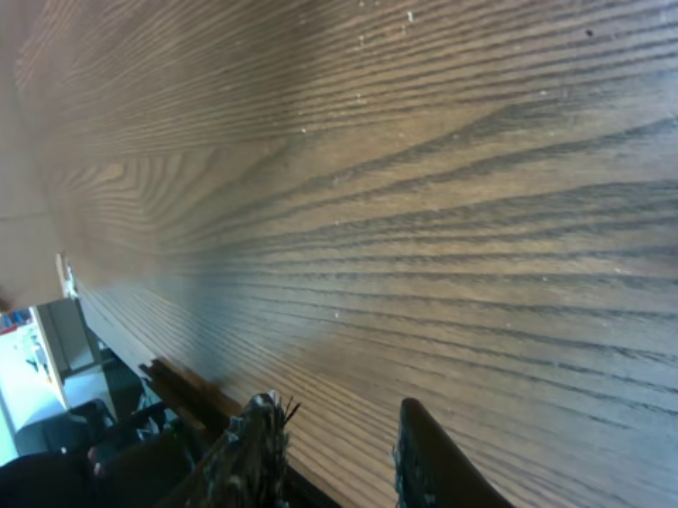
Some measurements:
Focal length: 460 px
The photo places the surface at (x=14, y=408) at a depth of 359.4 cm.
Of the surface at (x=34, y=353) and the surface at (x=389, y=230), the one nearer the lens is the surface at (x=389, y=230).
The depth of the surface at (x=387, y=481) is 21.6 cm.
The distance separating the surface at (x=34, y=353) and the surface at (x=389, y=230) is roughly 432.5 cm.
The surface at (x=387, y=481) and the surface at (x=414, y=54) are 18.5 cm apart.
Comparing the surface at (x=88, y=192) with the surface at (x=414, y=54), the nearer to the camera is the surface at (x=414, y=54).
